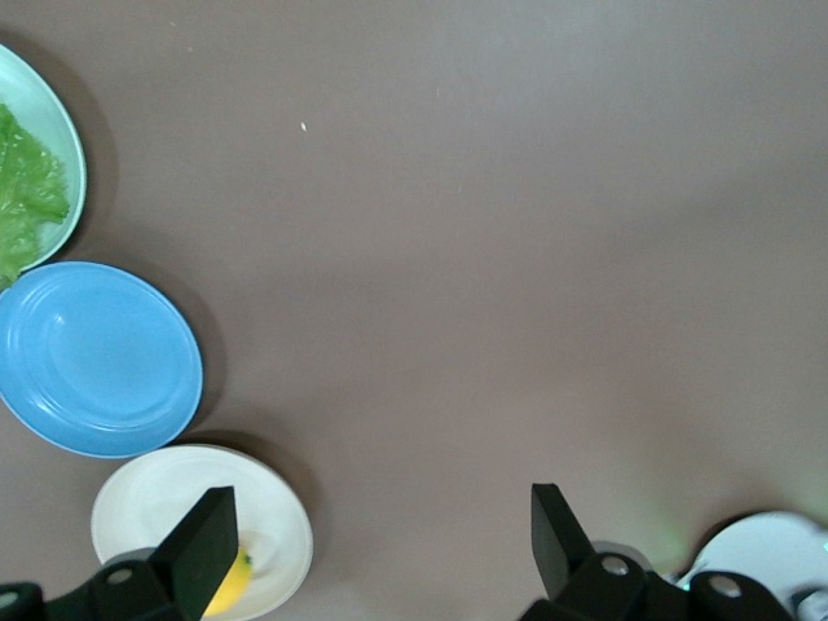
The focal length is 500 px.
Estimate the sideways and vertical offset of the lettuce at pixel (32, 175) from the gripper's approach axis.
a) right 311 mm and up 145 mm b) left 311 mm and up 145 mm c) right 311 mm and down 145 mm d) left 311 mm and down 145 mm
b) left 311 mm and up 145 mm
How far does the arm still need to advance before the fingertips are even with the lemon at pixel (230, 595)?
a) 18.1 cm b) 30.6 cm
b) 30.6 cm
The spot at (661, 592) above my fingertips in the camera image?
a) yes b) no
b) no
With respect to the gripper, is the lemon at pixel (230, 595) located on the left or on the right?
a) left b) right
a) left
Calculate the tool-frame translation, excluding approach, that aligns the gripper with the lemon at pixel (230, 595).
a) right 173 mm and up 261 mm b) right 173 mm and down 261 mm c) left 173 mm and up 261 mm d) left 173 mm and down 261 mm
d) left 173 mm and down 261 mm
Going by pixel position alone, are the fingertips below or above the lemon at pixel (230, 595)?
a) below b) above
b) above
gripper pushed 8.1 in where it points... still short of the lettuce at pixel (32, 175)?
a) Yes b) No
a) Yes
